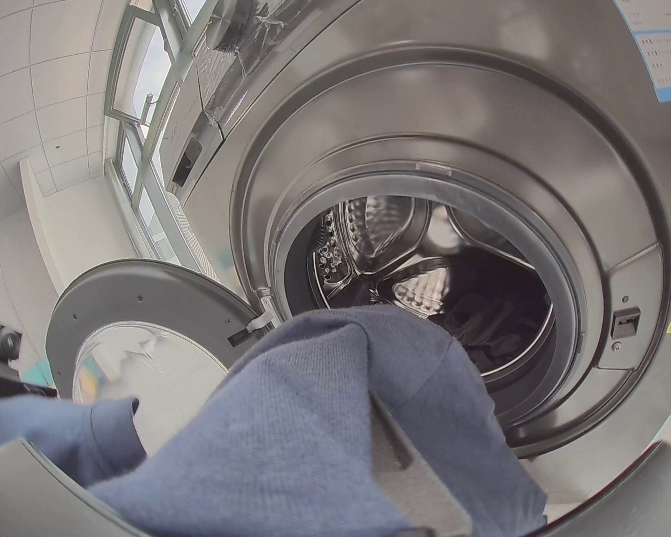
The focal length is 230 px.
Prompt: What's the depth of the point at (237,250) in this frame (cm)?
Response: 31.3 centimetres

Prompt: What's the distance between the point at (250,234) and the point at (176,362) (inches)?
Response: 8.2 inches

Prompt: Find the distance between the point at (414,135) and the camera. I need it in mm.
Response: 131 millimetres

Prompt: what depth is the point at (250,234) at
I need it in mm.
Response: 277 millimetres

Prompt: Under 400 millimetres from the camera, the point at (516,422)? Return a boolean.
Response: True

